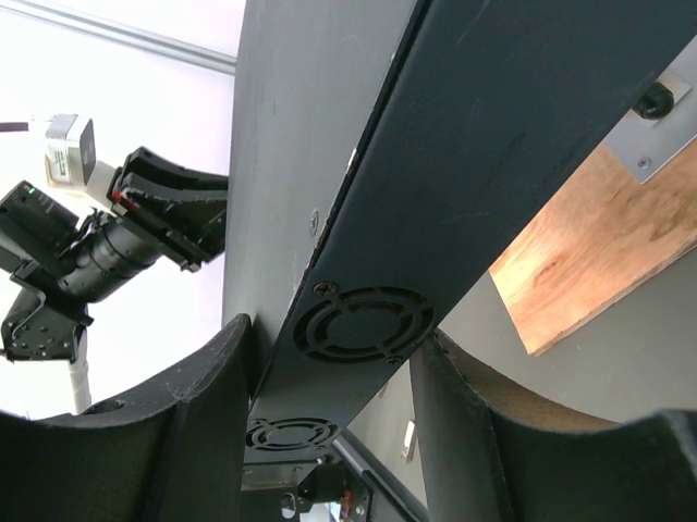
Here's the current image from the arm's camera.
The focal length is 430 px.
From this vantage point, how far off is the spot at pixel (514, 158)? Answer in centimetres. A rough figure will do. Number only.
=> 7
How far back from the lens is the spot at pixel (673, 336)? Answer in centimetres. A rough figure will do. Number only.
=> 31
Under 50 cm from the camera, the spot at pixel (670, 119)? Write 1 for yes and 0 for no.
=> 1
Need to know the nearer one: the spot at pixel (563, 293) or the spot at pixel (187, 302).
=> spot at pixel (563, 293)
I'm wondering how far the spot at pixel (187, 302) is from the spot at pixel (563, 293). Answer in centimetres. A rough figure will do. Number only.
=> 78
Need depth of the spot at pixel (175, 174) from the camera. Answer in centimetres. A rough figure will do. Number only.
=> 37
